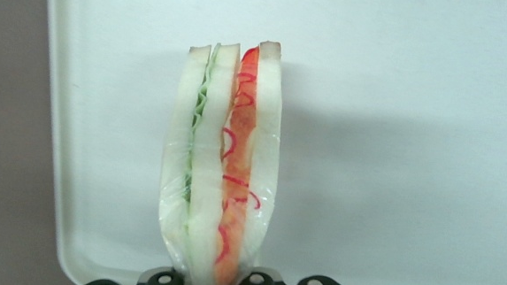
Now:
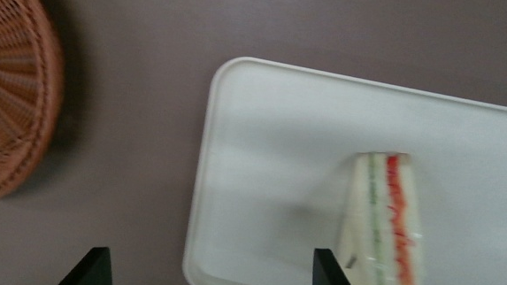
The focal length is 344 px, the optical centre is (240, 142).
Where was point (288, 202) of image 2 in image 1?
hidden
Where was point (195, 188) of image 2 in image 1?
[53, 140]
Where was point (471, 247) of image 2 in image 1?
[445, 184]
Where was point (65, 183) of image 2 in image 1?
out of view
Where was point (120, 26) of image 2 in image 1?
out of view
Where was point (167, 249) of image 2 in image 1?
[32, 235]
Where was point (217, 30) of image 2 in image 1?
out of view
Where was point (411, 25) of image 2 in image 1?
out of view
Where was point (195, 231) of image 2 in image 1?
[66, 204]
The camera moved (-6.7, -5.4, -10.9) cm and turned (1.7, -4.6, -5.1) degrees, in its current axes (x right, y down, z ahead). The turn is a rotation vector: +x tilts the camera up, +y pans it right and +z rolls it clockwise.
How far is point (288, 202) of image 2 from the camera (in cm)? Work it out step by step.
Same point in image 1: hidden, so can't triangulate
Estimated depth ≈ 35.8 cm
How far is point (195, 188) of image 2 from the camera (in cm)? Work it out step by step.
Same point in image 1: (53, 140)
Lens distortion: small
Corrected for the turn = (53, 140) rotated by (-1.7, 4.6, 5.1) degrees = (88, 135)
Disparity in x = 88 - 195 = -107 px
Pixels from centre = 88 - 240 = -152 px
Depth = (focal length · move right - pixels from centre · move ahead) / disparity = (344 · (-6.7) - (-152) · (-10.9)) / (-107) = (-2304.8 - 1656.8) / (-107) = -3961.6 / (-107) = 37.0 cm
